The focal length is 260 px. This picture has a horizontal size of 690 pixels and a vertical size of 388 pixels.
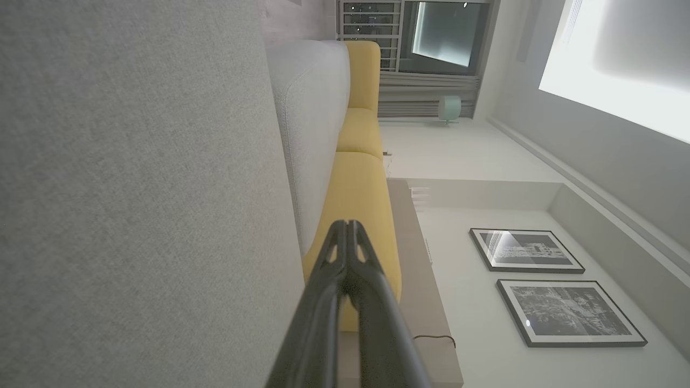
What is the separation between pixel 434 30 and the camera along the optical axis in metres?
3.447

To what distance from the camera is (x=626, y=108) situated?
1756 mm

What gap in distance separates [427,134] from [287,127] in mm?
2817

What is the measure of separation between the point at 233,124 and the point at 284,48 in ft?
2.768

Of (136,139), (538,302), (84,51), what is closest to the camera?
(84,51)

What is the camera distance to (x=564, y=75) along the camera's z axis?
7.733 feet

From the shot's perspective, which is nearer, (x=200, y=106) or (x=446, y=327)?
(x=200, y=106)

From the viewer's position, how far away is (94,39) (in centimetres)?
11.9

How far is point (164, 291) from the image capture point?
0.559 feet

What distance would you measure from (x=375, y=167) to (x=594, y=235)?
5.161ft

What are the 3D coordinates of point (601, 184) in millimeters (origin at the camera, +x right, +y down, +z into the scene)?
(1995, -168, 1969)

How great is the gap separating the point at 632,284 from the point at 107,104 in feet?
7.497

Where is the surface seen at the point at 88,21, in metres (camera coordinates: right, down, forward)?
(-0.121, -0.087, 0.115)

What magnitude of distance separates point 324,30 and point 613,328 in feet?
12.122

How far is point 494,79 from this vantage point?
3.456 metres

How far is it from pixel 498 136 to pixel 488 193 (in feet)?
4.450

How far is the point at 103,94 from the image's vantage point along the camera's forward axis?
12.5cm

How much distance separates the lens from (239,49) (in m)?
0.267

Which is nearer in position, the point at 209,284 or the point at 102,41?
the point at 102,41

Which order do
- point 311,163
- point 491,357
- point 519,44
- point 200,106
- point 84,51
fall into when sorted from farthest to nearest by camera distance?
point 519,44, point 491,357, point 311,163, point 200,106, point 84,51

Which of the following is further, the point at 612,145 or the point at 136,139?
the point at 612,145

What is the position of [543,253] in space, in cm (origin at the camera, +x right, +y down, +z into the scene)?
(133.0, 32.2, 173.1)

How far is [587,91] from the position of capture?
208.8 centimetres
